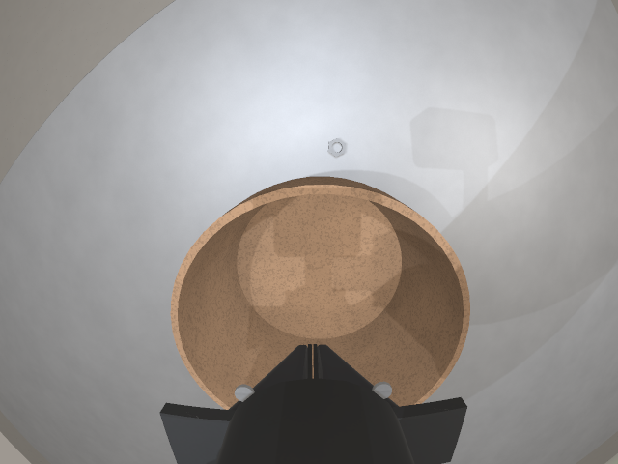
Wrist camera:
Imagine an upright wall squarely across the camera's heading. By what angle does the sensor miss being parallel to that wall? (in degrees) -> 74°
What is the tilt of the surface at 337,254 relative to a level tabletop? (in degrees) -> 0°
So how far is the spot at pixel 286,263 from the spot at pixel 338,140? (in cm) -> 11.1 centimeters
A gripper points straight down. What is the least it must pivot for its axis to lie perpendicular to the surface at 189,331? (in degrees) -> 90°
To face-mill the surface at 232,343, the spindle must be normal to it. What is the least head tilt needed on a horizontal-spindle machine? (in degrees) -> 5°
